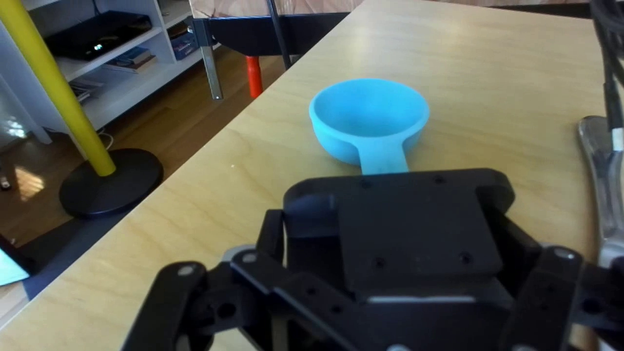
(1) Tell me the distance from the viewpoint to the blue scoop. Use meters. Round it.
Solution: 0.24
(2) Teleop here, how wide is the blue scoop so I can set the jaws (meters)? Round it.
Solution: 0.07
